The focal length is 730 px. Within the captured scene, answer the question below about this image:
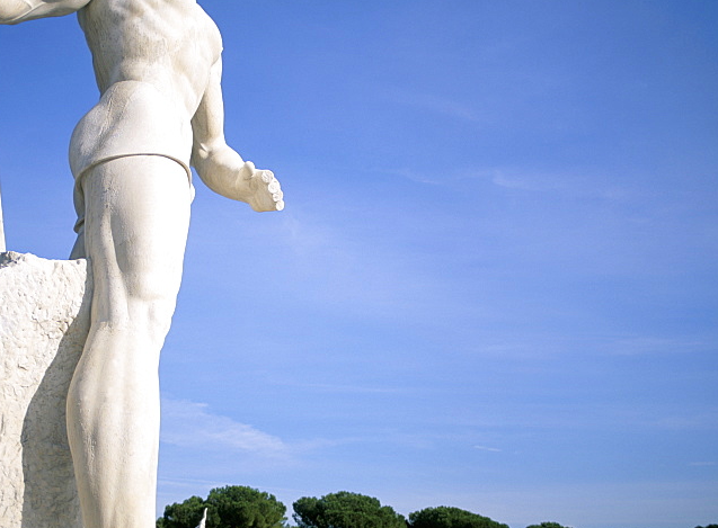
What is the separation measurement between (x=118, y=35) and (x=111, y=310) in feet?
4.23

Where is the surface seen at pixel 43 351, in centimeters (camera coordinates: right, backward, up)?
(-121, -272, -34)

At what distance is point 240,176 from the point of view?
12.6 feet

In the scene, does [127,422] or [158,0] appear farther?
[158,0]

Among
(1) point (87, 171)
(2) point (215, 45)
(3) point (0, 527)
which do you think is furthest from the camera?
(2) point (215, 45)

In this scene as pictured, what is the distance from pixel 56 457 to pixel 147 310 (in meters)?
0.65

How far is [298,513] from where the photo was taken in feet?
174

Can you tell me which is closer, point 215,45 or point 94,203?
point 94,203

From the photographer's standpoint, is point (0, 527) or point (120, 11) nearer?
point (0, 527)

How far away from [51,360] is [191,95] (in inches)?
55.5

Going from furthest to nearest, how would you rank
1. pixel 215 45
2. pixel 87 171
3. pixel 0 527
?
1. pixel 215 45
2. pixel 87 171
3. pixel 0 527

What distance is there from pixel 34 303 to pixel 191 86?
1.29 metres

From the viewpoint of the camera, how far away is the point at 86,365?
263cm

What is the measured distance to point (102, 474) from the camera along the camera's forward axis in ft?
8.18

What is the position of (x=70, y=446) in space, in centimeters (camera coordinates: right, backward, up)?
(-105, -259, -66)

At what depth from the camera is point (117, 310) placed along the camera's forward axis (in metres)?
2.73

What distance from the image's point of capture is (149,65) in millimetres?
3190

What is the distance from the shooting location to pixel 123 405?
257 centimetres

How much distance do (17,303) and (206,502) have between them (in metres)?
44.6

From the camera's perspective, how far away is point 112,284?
2767 mm

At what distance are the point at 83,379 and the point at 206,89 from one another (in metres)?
1.81

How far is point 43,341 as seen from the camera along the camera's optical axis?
2.72 metres

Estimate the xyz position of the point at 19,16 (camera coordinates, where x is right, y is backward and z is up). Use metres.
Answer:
(-1.38, -2.86, 1.01)
